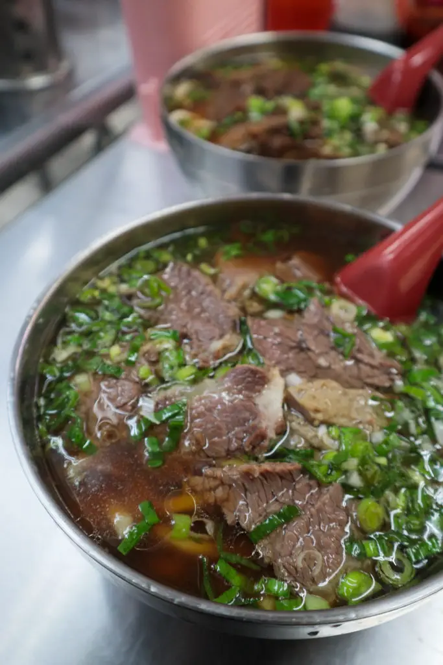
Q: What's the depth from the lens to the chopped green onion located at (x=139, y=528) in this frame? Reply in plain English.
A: About 25.1 centimetres from the camera.
